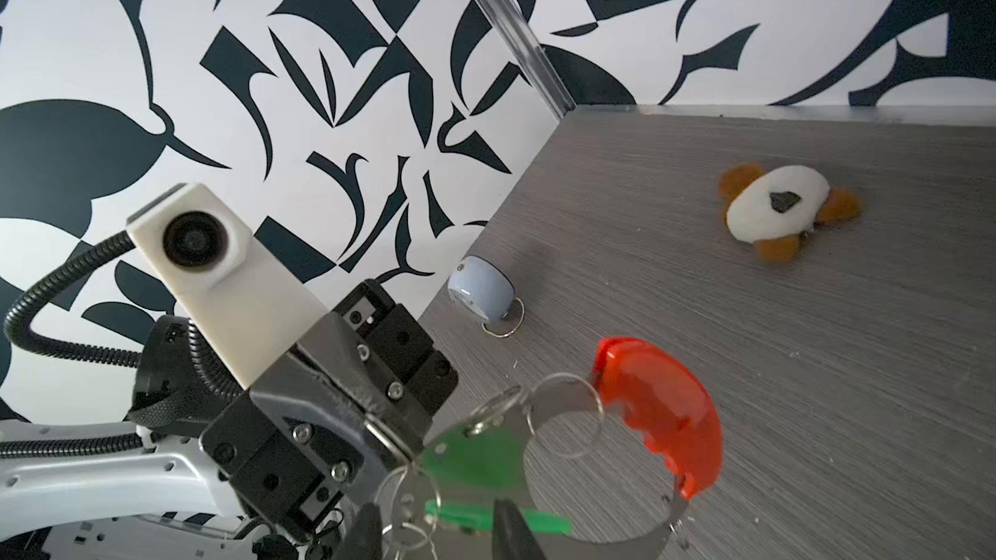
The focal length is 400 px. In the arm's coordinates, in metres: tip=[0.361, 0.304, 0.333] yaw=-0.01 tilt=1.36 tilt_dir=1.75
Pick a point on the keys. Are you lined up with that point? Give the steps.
Keys: pixel (498, 518)
Where the gripper would land if lowered straight down: (470, 534)
Error right in the picture ≈ 0.017 m
Error up in the picture ≈ -0.004 m
Picture right, in the arm's axes = (cos(yaw), sin(yaw)) = (cos(-0.01), sin(-0.01)) = (1.000, -0.010)
Picture up, in the arm's axes = (-sin(yaw), cos(yaw)) = (0.010, 1.000)
Move = error right × picture right + error up × picture up = 0.017 × (1.000, -0.010) + (-0.004) × (0.010, 1.000) = (0.017, -0.004) m
Target = tip + move = (0.361, 0.304) + (0.017, -0.004) = (0.378, 0.300) m
Length of the move = √(0.017² + (-0.004)²) = 0.017 m
Lined up (within 0.02 m)? 0.017 < 0.02, so yes
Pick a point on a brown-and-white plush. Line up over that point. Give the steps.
Brown-and-white plush: pixel (780, 211)
Where the gripper would land if lowered straight down: (470, 534)
Error right in the picture ≈ 0.164 m
Error up in the picture ≈ 0.262 m
Picture right, in the arm's axes = (cos(yaw), sin(yaw)) = (cos(-0.01), sin(-0.01)) = (1.000, -0.010)
Picture up, in the arm's axes = (-sin(yaw), cos(yaw)) = (0.010, 1.000)
Move = error right × picture right + error up × picture up = 0.164 × (1.000, -0.010) + 0.262 × (0.010, 1.000) = (0.167, 0.260) m
Target = tip + move = (0.361, 0.304) + (0.167, 0.260) = (0.528, 0.564) m
Length of the move = √(0.167² + 0.260²) = 0.309 m
Lined up to begin with (within 0.02 m)? 0.309 ≥ 0.02, so no
